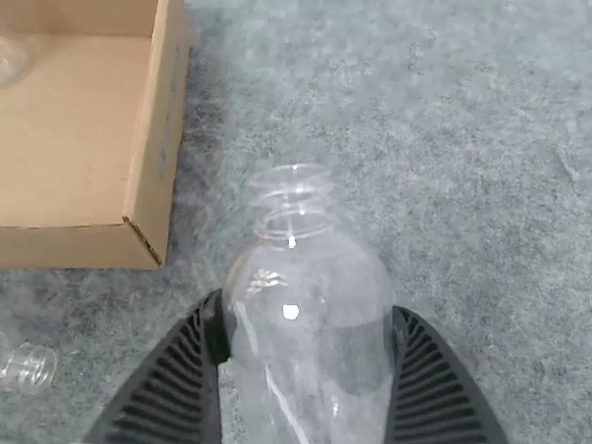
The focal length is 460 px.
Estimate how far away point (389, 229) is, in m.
0.256
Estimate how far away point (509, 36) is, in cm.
32.7
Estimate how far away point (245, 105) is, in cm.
28.2
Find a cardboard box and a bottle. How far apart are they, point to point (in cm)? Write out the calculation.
Cardboard box: pixel (88, 127), depth: about 26.7 cm
Bottle: pixel (307, 292), depth: about 12.7 cm
Gap across the image: about 15.5 cm
Depth gap = 26.7 - 12.7 = 14.0 cm
Distance = sqrt(gap across the image^2 + depth gap^2) = sqrt(15.5^2 + 14.0^2) = 20.9 cm
